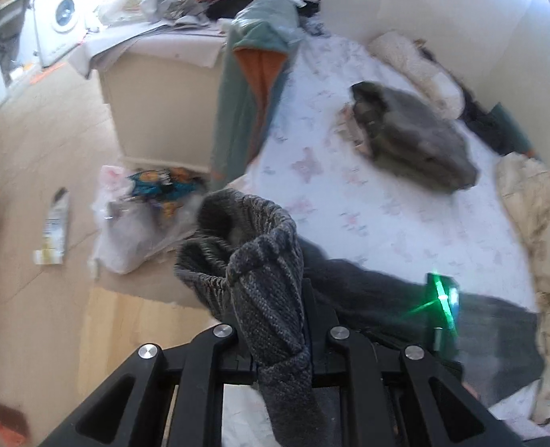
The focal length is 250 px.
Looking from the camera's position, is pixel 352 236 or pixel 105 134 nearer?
pixel 352 236

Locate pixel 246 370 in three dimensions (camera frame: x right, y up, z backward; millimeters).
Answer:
(-9, -47, -68)

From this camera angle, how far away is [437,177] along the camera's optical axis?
1.411 feet

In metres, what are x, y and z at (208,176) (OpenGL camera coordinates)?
(-0.204, 0.143, -0.728)

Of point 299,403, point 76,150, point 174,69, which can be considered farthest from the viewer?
point 76,150

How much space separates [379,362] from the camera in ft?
0.210

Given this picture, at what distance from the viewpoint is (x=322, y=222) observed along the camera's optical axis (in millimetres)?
355

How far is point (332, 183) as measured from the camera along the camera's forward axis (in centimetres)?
39.7

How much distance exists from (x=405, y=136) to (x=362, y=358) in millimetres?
414

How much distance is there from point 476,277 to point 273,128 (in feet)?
1.758

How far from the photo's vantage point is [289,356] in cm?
7.1

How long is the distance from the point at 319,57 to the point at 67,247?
1058 mm

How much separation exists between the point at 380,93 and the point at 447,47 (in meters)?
1.401

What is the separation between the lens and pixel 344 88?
0.587 meters

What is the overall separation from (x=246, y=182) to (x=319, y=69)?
1.702 feet

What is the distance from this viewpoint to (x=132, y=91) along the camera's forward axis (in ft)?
1.496

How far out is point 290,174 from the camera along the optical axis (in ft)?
1.215

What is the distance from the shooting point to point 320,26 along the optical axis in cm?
84.4

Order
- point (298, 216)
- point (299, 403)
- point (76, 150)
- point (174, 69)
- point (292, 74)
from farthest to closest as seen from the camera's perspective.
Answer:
point (76, 150), point (292, 74), point (174, 69), point (298, 216), point (299, 403)

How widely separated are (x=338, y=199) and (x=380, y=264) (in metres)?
0.122

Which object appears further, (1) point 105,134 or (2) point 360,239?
(1) point 105,134

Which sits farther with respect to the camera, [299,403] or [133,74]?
[133,74]

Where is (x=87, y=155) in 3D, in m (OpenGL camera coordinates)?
(-0.757, 0.275, -0.750)
